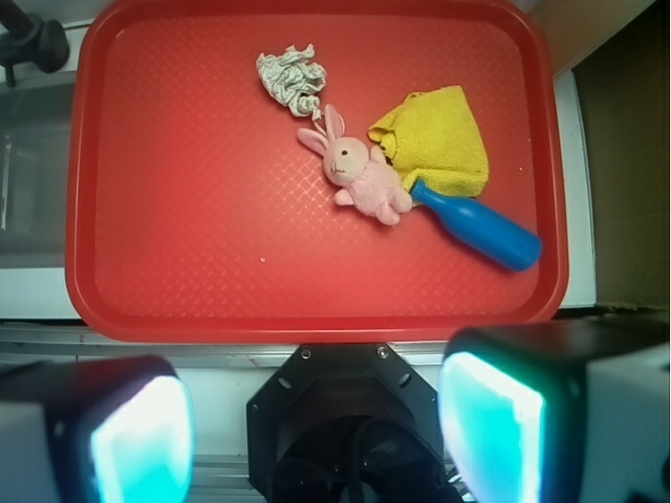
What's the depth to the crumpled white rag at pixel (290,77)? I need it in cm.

Roughly 26.4 centimetres from the viewpoint.

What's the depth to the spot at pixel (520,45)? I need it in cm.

Roughly 30.0 centimetres from the viewpoint.

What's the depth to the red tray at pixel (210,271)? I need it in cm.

Roughly 28.5 centimetres from the viewpoint.

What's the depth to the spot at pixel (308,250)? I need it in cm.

Roughly 28.8 centimetres from the viewpoint.

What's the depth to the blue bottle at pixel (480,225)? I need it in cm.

Roughly 26.4 centimetres from the viewpoint.

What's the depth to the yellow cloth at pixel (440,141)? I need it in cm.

Roughly 26.9 centimetres from the viewpoint.

